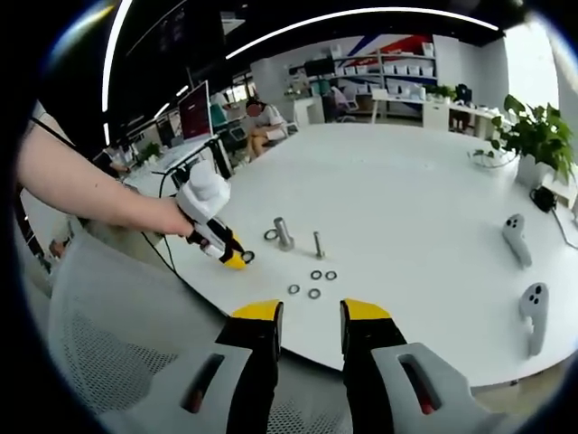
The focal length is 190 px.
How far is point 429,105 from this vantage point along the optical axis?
191.0cm

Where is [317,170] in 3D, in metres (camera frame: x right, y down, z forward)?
(0.047, -0.159, 0.629)

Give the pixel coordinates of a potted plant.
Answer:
(537, 136)

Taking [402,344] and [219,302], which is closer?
[402,344]

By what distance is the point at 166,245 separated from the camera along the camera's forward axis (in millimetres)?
470

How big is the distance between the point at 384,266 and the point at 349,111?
4.64 meters

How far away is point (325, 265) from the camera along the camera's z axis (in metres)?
0.33

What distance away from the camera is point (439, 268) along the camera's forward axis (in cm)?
26.2

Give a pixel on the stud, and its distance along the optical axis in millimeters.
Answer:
(284,232), 354 millimeters

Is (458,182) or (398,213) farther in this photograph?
(458,182)

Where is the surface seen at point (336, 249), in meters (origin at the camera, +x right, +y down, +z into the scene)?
(0.061, 0.058, 0.351)

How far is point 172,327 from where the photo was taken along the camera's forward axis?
0.25 metres

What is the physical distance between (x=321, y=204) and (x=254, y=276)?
0.24 metres

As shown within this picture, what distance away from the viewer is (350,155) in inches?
26.94

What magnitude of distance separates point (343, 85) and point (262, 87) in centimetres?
230.8

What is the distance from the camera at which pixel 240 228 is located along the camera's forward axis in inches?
18.25

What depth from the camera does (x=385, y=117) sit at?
13.860ft

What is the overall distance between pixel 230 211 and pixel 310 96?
14.058ft

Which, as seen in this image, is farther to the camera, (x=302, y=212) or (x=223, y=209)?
(x=223, y=209)
